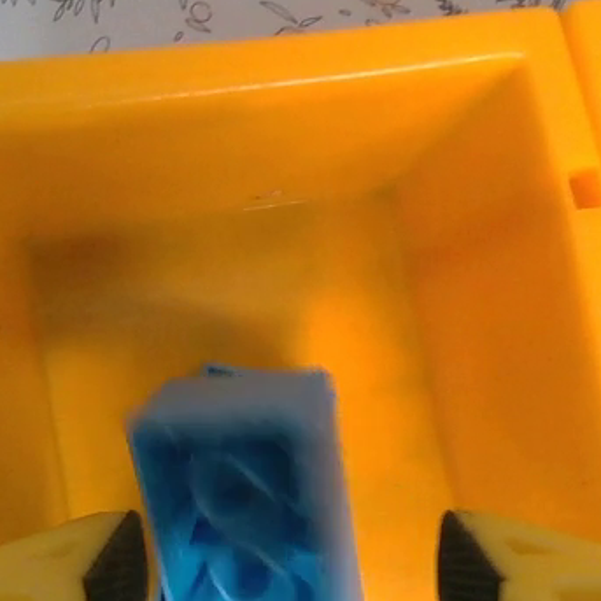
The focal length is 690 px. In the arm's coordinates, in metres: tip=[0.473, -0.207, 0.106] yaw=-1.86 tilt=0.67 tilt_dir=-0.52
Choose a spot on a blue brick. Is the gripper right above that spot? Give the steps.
Blue brick: at (258, 558)
Spot straight below the gripper: (262, 517)
Gap right in the picture ≈ -0.001 m
Gap up in the picture ≈ -0.008 m
Picture right, in the arm's axes = (cos(yaw), sin(yaw)) = (cos(-1.86), sin(-1.86)) = (-0.285, -0.958)
Picture up, in the arm's axes = (-sin(yaw), cos(yaw)) = (0.958, -0.285)
Move = gap right · picture right + gap up · picture up = -0.001 · (-0.285, -0.958) + (-0.008) · (0.958, -0.285) = (-0.007, 0.003) m
Goal = tip + move = (0.473, -0.207) + (-0.007, 0.003) = (0.466, -0.204) m
Length of the move = √((-0.007)² + 0.003²) = 0.008 m
Lined up (within 0.02 m)? 0.008 < 0.02, so yes
